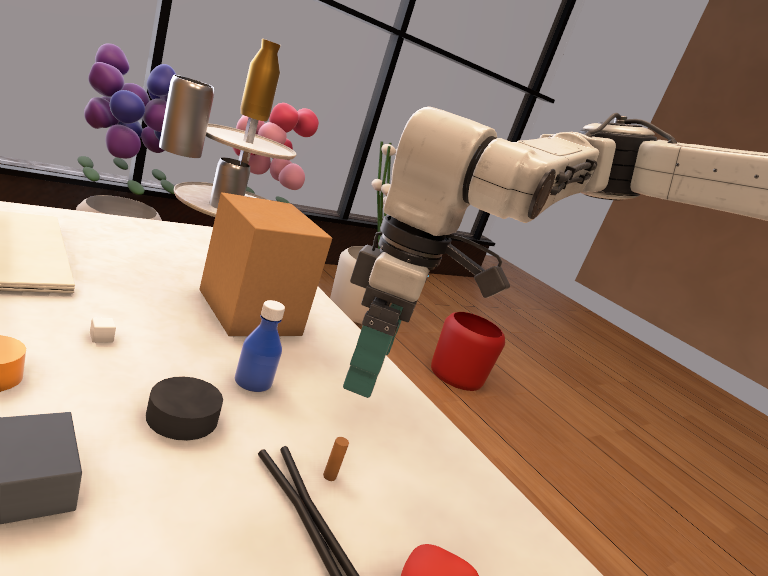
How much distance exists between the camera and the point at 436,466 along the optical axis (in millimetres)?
693

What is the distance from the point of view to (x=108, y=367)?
0.663 m

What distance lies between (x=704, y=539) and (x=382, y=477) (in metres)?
2.107

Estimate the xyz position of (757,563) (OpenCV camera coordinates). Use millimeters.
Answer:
(1460, 1077, 2095)

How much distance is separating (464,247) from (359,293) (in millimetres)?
1744

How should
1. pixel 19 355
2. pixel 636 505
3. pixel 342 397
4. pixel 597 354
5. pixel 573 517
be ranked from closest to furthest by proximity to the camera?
pixel 19 355 < pixel 342 397 < pixel 573 517 < pixel 636 505 < pixel 597 354

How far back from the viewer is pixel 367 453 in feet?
2.203

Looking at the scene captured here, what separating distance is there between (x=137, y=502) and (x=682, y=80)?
5.844 meters

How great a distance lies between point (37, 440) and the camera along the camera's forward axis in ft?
1.539

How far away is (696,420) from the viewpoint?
10.662 ft

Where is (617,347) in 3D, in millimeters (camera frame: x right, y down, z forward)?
(1781, 454, 4089)

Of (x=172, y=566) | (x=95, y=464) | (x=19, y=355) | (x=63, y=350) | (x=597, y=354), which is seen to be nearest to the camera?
(x=172, y=566)

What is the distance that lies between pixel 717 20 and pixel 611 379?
142.81 inches

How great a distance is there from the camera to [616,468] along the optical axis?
241.7cm

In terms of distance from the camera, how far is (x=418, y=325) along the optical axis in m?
3.213

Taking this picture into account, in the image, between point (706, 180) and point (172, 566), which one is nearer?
point (172, 566)

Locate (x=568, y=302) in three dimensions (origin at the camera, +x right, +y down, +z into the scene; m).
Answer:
(1.673, 0.131, 4.860)

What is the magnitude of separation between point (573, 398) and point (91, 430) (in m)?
2.799

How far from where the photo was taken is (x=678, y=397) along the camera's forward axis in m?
3.516

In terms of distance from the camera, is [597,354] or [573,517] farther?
[597,354]

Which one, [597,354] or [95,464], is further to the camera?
[597,354]

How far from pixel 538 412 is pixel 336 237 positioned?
68.70 inches

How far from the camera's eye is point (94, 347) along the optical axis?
2.266 ft
